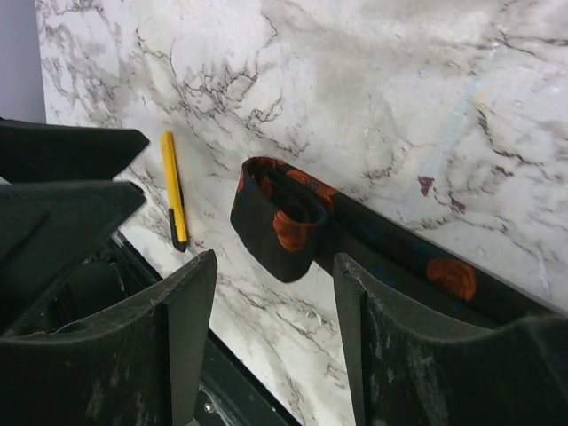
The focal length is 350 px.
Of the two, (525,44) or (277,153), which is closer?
(525,44)

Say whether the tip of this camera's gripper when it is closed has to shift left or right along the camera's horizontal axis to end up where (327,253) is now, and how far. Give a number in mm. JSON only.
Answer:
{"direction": "right", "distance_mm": 28}

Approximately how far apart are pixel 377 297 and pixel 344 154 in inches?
4.20

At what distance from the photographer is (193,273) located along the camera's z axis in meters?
0.117

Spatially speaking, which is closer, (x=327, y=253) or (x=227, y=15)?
(x=327, y=253)

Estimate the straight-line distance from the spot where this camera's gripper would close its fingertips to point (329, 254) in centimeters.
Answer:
5.1

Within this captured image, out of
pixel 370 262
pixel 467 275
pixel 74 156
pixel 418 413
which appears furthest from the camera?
pixel 74 156

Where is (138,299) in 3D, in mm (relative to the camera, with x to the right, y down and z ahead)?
(-40, 23, 94)

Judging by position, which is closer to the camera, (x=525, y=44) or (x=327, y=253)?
(x=525, y=44)

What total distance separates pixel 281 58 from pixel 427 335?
6.96 inches

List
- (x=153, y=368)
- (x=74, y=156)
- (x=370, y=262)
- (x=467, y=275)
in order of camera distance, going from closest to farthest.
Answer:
(x=153, y=368)
(x=467, y=275)
(x=370, y=262)
(x=74, y=156)

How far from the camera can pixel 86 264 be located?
1.267 ft

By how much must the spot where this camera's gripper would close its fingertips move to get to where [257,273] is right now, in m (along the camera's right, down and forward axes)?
(-0.015, 0.023, 0.106)

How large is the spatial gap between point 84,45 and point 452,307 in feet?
1.351

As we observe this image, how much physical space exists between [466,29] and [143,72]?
0.255 meters

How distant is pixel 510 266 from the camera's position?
144mm

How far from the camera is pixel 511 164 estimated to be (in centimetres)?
13.6

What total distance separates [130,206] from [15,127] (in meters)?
0.105

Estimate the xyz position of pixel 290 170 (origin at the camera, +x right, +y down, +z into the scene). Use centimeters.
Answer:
(0.2, -2.6, 20.5)

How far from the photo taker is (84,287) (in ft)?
1.216

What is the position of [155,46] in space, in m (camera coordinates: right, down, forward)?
(-0.104, -0.135, 0.274)

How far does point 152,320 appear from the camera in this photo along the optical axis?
3.23 inches

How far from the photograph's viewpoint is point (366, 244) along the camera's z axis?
17.8cm

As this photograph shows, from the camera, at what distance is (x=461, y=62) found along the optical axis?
0.455ft

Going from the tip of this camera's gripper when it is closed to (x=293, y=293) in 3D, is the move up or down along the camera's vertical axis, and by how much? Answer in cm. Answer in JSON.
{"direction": "down", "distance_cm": 3.3}

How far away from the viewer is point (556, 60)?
0.120 m

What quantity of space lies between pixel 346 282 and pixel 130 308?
66mm
